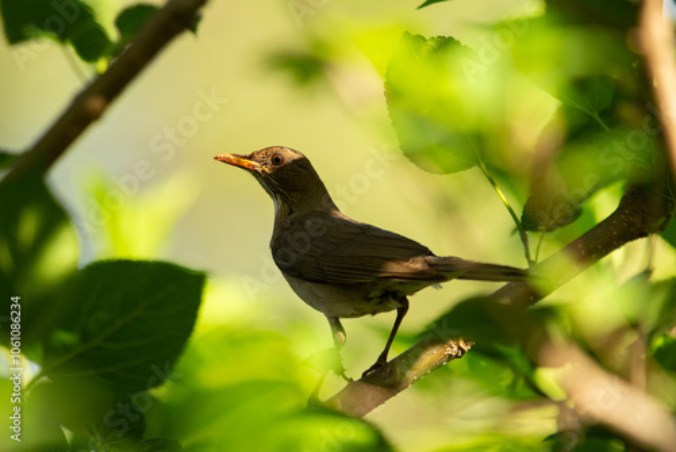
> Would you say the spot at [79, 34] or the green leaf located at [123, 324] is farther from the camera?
the spot at [79, 34]
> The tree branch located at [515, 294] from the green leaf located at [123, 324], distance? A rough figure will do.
292 mm
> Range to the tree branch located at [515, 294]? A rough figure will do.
817 mm
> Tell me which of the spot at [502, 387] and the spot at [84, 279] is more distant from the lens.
the spot at [502, 387]
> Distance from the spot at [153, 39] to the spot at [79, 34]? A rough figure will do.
69 mm
